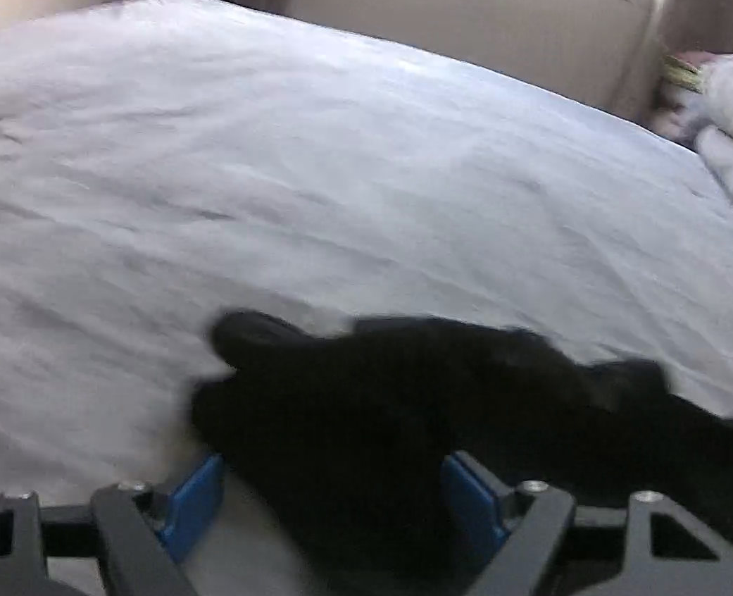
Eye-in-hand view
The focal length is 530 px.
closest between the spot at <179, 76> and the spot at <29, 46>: The spot at <179, 76>
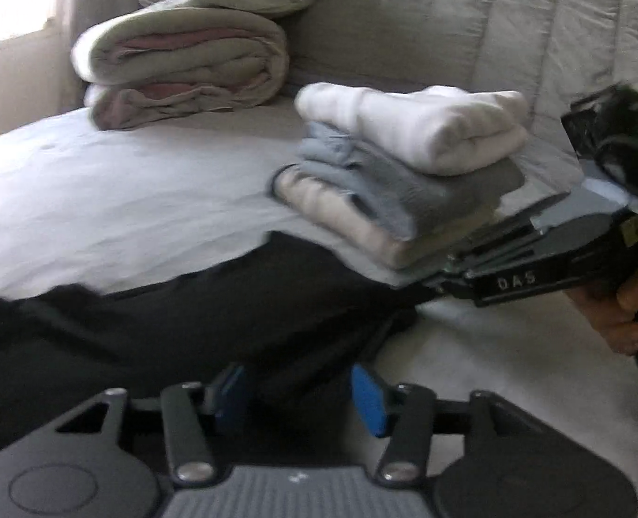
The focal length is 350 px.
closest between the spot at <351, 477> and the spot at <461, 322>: The spot at <351, 477>
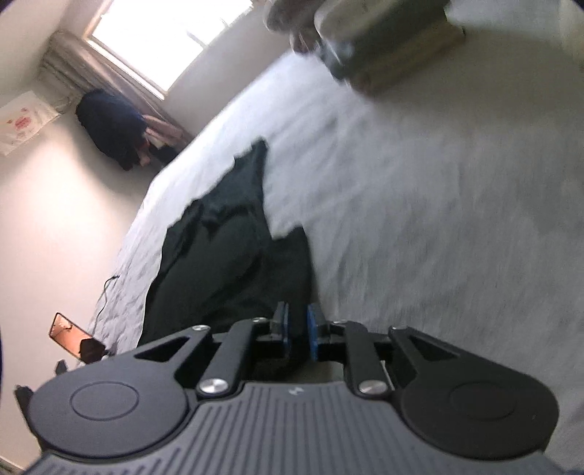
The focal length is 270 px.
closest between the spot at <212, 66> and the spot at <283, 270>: The spot at <283, 270>
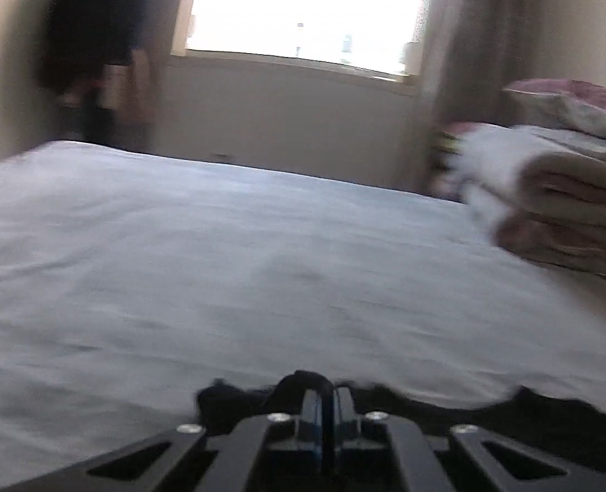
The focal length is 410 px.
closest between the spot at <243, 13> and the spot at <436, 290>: The spot at <436, 290>
